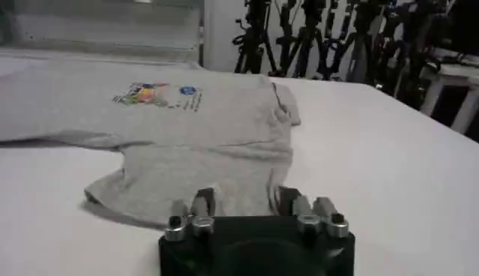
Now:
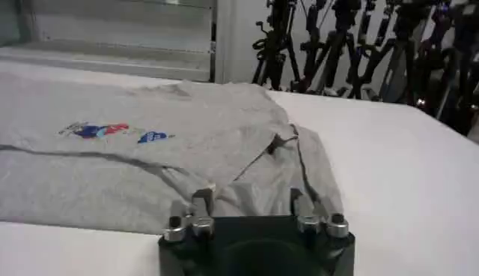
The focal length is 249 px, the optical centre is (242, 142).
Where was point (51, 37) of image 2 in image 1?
[33, 37]
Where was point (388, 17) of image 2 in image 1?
[349, 14]
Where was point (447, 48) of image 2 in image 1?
[398, 40]
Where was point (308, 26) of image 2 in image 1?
[282, 23]
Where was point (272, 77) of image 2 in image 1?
[253, 68]
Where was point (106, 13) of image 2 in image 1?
[90, 13]
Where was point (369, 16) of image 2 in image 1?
[333, 14]
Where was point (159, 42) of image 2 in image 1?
[144, 40]
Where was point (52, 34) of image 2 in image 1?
[34, 34]
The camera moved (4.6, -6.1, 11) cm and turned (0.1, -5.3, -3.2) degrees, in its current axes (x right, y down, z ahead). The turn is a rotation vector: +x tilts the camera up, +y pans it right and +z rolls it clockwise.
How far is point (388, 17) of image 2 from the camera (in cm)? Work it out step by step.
Match in image 1: (349, 14)
Lens distortion: small
Without the rotation = (349, 14) rotated by (-0.1, 5.3, 3.2) degrees = (385, 16)
Parallax in x = 385 − 388 = -3 px, too small to triangulate
Depth by eye ≈ 115.8 cm
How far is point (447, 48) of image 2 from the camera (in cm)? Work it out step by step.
Match in image 1: (398, 40)
Lens distortion: small
Without the rotation = (398, 40) rotated by (-0.1, 5.3, 3.2) degrees = (438, 44)
Parallax in x = 438 − 447 = -9 px, too small to triangulate
Depth by eye ≈ 107.0 cm
